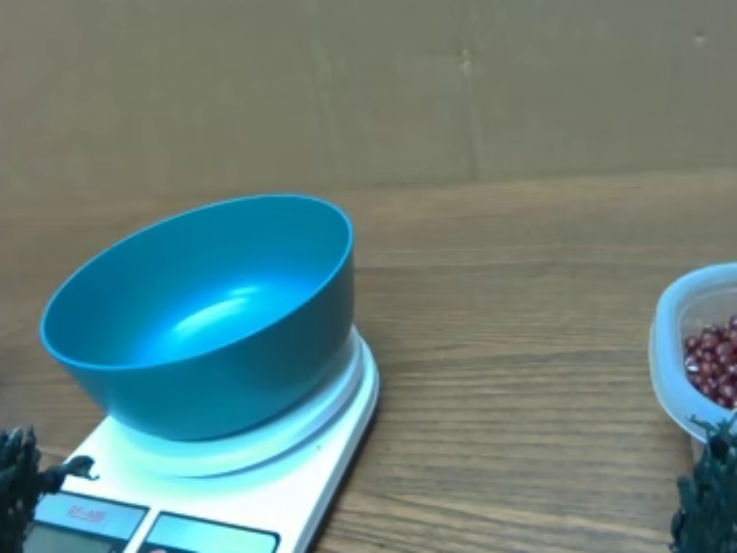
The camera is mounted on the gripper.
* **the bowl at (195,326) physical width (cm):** 13.5
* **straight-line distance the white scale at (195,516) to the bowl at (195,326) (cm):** 13.4
